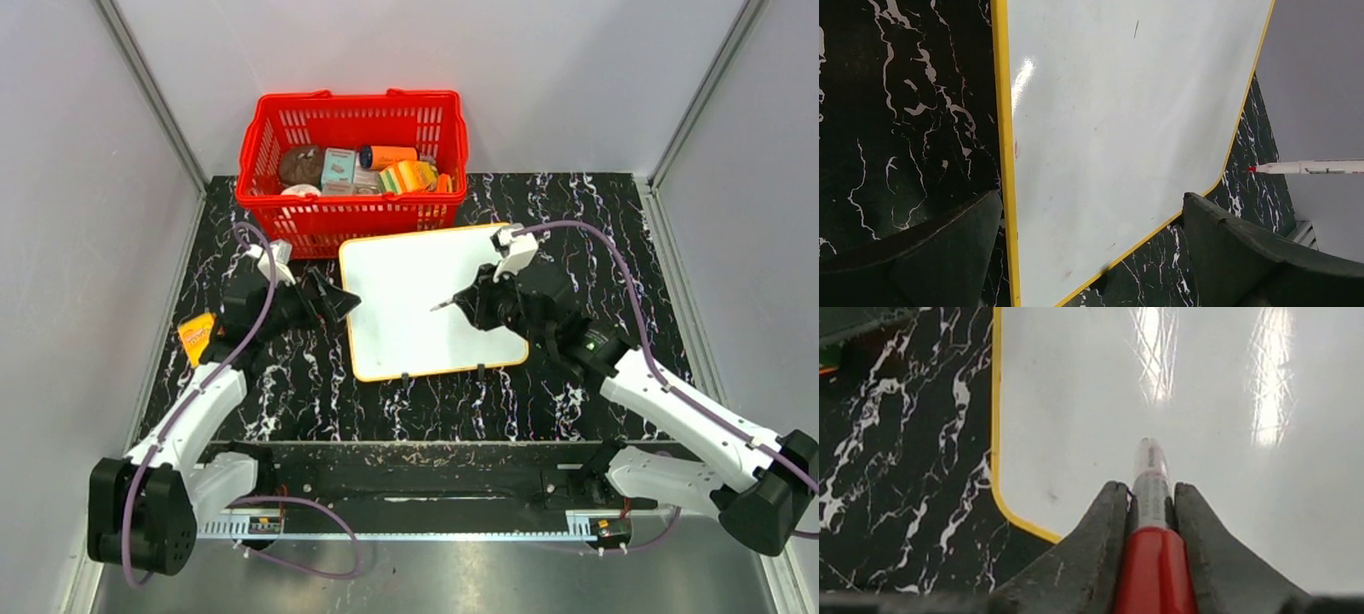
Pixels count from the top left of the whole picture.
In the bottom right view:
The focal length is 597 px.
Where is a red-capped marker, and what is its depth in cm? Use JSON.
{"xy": [1152, 613], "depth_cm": 8.0}
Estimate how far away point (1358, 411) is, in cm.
27.3
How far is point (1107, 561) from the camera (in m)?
0.10
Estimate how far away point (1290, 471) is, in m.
0.30
